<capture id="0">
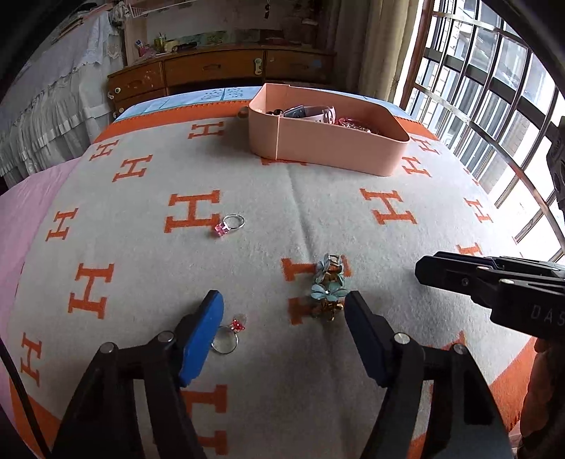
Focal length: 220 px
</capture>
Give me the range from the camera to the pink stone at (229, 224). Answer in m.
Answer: 0.156 m
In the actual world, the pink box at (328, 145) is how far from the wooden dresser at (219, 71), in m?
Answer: 0.962 m
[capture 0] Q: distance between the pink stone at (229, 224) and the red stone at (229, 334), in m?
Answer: 0.079 m
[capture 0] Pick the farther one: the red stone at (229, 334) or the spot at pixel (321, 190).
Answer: the spot at pixel (321, 190)
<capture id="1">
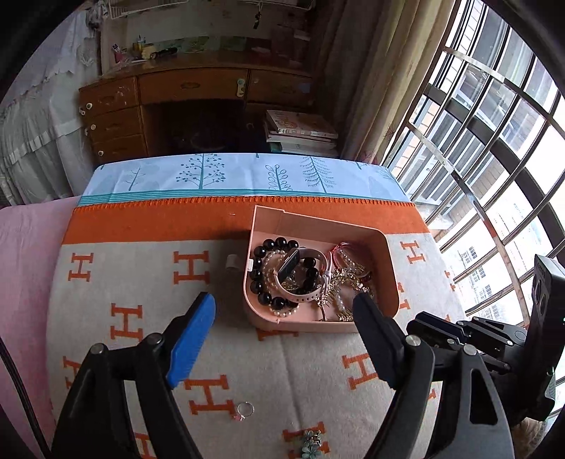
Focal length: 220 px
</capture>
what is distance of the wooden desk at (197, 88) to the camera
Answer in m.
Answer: 0.702 m
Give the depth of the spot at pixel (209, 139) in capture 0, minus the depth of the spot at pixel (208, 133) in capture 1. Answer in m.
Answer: -0.894 m
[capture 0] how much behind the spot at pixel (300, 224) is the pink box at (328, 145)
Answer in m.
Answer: 0.028 m
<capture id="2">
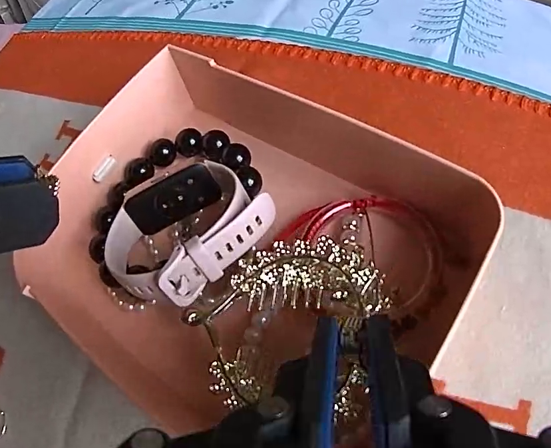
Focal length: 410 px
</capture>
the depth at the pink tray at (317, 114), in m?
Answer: 0.157 m
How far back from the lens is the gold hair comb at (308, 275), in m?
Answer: 0.148 m
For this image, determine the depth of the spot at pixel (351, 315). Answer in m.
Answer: 0.140 m
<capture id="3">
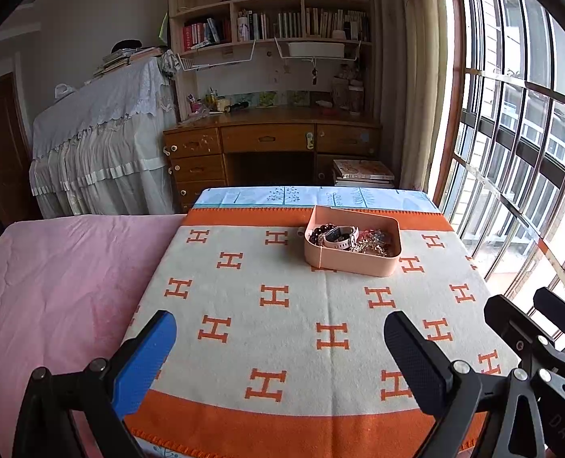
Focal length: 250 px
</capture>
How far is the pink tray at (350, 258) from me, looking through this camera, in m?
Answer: 0.398 m
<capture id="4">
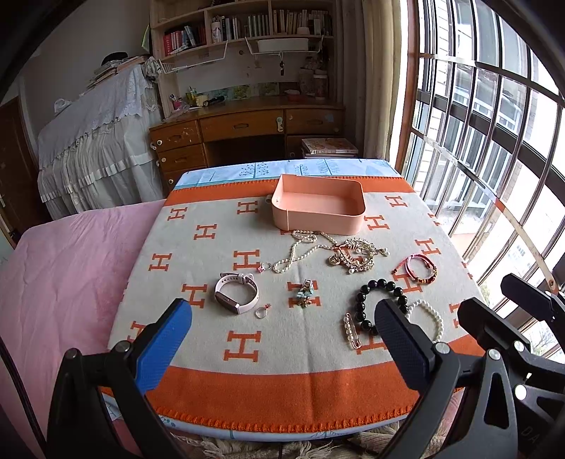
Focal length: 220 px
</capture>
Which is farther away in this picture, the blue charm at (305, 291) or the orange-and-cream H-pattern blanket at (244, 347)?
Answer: the blue charm
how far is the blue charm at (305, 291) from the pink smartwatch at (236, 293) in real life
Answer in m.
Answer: 0.103 m
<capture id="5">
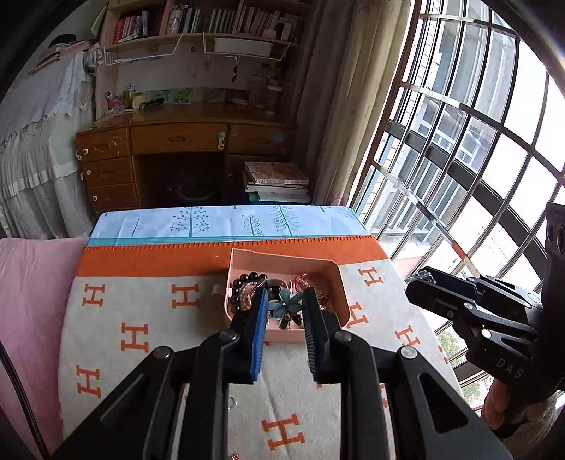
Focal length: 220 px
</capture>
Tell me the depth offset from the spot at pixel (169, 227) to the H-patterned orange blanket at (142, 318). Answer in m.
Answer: -0.144 m
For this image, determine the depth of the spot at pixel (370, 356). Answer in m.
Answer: 0.066 m
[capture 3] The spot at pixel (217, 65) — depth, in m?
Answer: 1.185 m
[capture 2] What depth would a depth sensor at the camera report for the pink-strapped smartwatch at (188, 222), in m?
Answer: 0.187 m
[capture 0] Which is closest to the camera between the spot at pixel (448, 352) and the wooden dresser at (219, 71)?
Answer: the spot at pixel (448, 352)
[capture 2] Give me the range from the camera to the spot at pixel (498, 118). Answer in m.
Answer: 0.189 m
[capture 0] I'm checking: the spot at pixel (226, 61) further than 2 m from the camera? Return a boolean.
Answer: false
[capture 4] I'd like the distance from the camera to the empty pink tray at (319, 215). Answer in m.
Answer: 0.369 m
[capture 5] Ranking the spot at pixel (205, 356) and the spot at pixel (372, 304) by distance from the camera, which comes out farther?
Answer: the spot at pixel (372, 304)
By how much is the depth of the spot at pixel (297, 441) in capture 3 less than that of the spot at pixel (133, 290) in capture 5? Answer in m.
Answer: 0.079 m
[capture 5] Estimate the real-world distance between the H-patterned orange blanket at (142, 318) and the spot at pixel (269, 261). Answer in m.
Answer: 0.222 m
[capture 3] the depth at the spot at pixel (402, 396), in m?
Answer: 0.232 m
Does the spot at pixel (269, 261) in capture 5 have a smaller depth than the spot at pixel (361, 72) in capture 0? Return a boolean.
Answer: true
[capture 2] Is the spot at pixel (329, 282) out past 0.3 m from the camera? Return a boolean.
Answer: false
